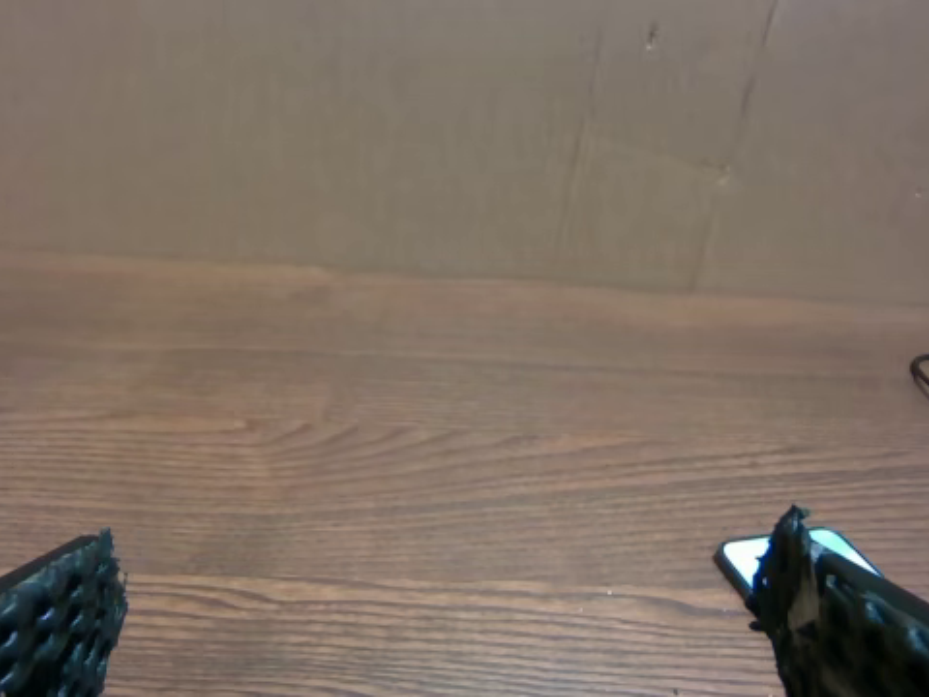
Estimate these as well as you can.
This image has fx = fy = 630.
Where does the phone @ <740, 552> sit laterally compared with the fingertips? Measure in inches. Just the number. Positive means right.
6.5

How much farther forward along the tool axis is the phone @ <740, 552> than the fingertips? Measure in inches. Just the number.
6.8

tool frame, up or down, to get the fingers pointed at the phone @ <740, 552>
down

